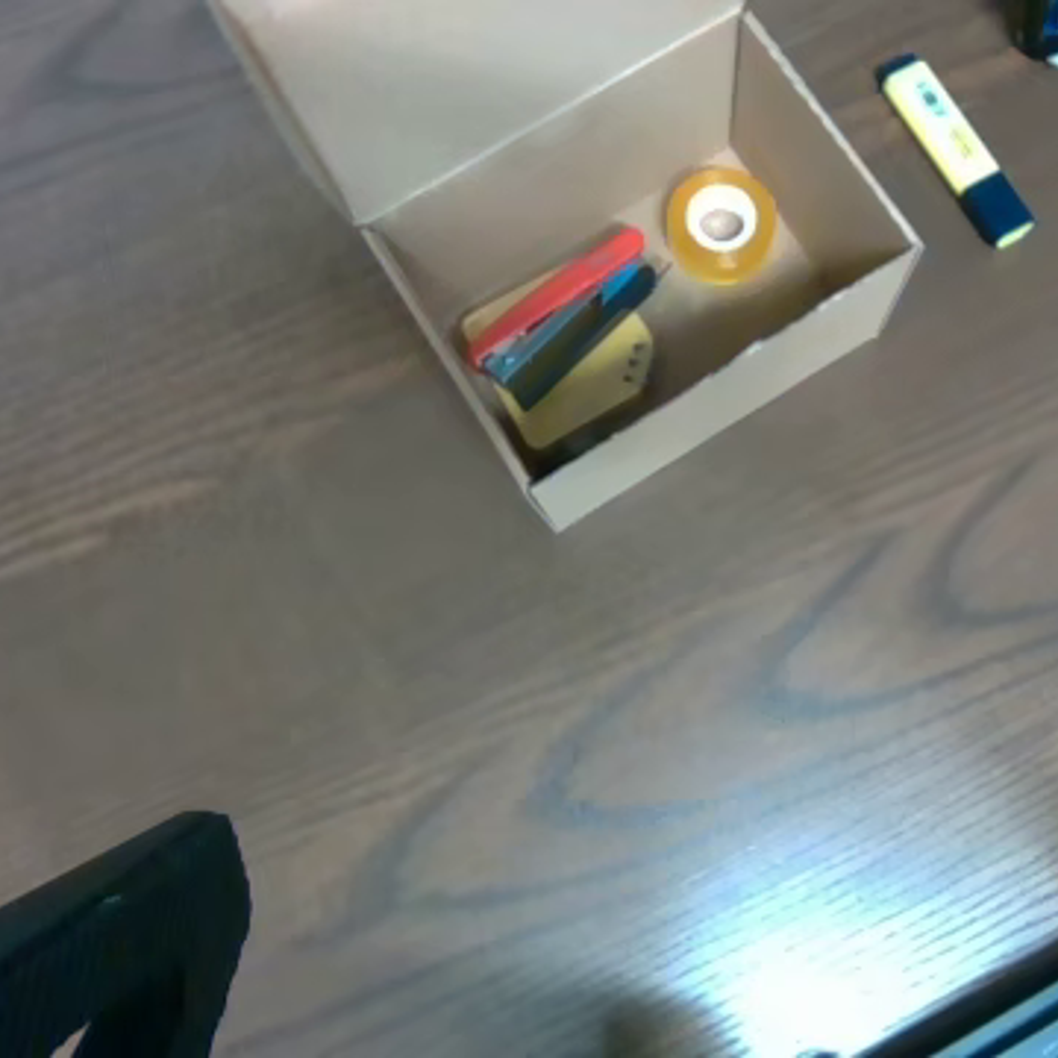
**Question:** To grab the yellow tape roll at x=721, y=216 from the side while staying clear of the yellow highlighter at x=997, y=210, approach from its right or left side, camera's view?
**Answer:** left

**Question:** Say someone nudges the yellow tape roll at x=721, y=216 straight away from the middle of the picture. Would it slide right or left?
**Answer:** right

